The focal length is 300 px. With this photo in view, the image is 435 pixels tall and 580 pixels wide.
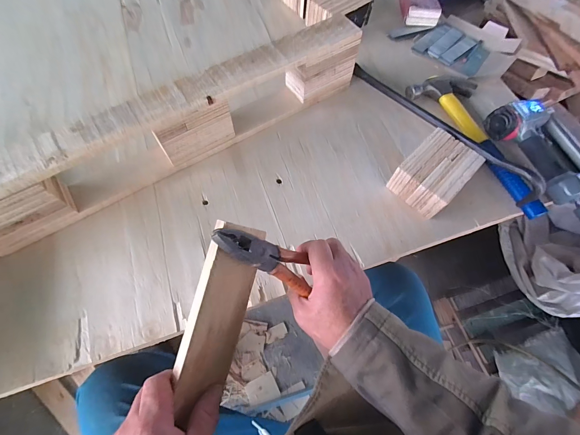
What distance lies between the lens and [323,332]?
1.059 ft

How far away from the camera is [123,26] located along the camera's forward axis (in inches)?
27.32

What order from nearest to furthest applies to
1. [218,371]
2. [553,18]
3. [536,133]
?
[218,371]
[536,133]
[553,18]

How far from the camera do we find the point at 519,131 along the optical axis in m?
0.527

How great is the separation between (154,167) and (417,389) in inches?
19.49

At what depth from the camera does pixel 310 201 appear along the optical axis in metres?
0.504

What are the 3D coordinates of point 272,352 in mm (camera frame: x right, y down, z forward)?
(-56, 440, 981)

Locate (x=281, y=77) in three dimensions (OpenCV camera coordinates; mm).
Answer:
(-17, -277, 598)

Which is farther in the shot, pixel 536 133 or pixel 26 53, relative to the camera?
pixel 26 53

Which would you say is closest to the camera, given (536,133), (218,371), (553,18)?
(218,371)

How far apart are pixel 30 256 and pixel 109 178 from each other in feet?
0.529

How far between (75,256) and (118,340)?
15.2cm

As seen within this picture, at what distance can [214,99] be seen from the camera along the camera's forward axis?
449 mm

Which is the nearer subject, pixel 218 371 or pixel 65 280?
pixel 218 371

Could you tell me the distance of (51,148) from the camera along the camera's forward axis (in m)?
0.395

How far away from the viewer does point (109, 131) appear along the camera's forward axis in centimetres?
40.8

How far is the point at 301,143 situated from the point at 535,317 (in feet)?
3.103

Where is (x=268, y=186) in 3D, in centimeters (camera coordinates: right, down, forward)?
(-3.7, -5.3, 51.5)

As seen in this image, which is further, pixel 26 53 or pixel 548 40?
pixel 548 40

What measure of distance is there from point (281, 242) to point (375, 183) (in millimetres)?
197

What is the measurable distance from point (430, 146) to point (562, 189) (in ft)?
0.776

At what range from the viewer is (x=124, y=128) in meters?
0.410

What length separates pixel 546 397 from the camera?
82.5 cm
